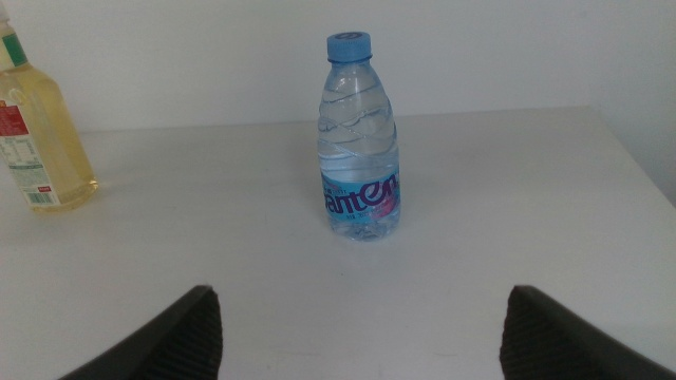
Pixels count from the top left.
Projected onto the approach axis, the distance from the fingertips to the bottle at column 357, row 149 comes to 25 cm.
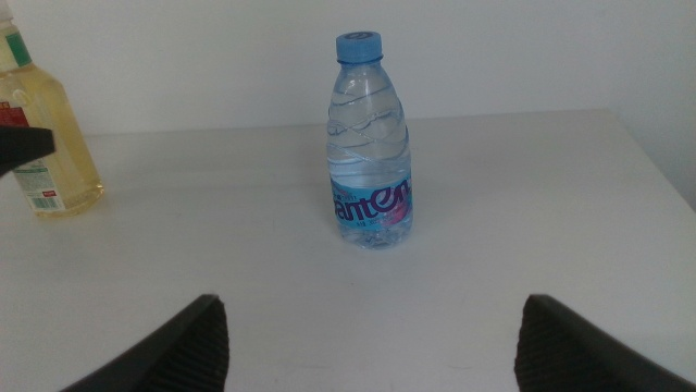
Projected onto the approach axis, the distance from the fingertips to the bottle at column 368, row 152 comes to 25 cm.
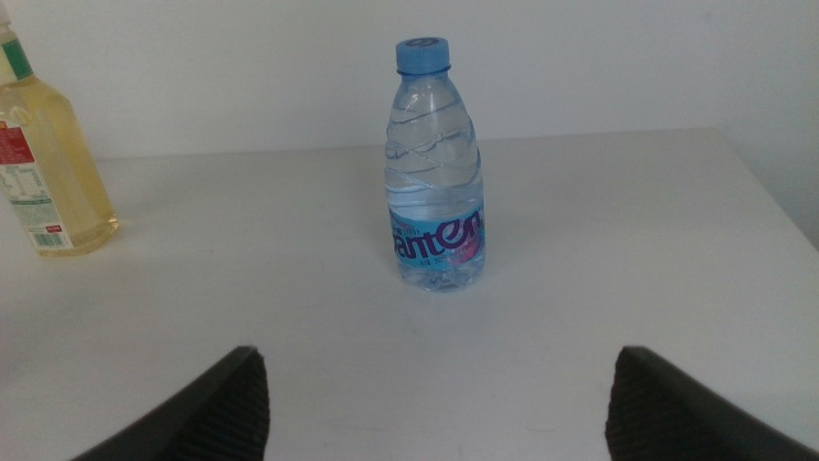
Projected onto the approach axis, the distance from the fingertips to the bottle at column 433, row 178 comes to 25 cm.
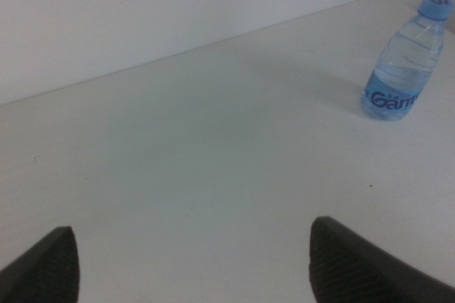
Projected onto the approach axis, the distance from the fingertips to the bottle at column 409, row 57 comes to 36 cm.
